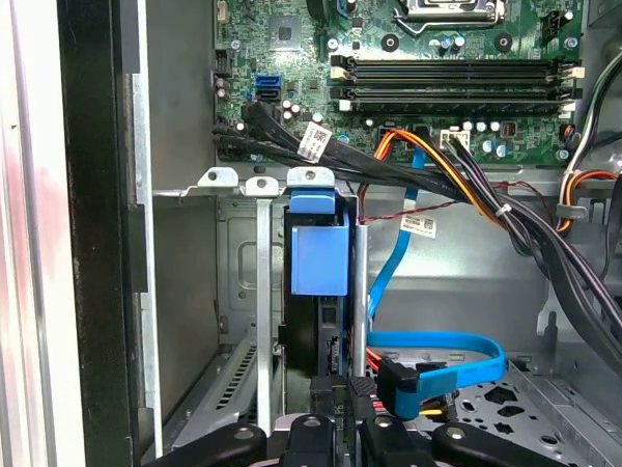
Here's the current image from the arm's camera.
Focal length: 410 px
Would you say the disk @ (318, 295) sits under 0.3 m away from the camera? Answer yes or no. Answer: Yes
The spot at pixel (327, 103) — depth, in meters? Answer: 0.284 m.
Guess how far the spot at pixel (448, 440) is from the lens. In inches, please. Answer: Close to 4.0 in.
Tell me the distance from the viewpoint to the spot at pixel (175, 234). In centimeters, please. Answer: 22.6 cm, roughly.
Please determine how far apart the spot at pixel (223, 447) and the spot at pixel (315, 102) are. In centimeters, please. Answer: I'd say 23.6 cm.
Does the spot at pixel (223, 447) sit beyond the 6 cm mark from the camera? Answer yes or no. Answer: Yes
